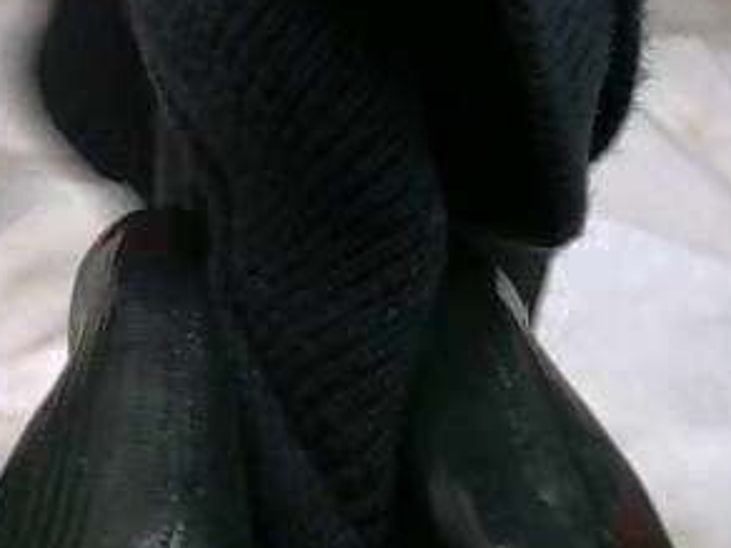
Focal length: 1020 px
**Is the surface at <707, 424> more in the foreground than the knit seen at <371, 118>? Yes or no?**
No

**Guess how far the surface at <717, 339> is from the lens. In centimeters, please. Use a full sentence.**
The estimated depth of the surface at <717, 339> from the camera is 92 cm.

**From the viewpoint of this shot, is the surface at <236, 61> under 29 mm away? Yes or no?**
No

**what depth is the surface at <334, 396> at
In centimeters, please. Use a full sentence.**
The surface at <334, 396> has a depth from the camera of 6 cm.

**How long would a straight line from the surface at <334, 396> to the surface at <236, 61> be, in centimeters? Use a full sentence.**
Taking depth into account, the surface at <334, 396> and the surface at <236, 61> are 2 cm apart.

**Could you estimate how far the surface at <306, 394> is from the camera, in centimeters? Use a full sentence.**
The surface at <306, 394> lies at roughly 6 cm from the camera.

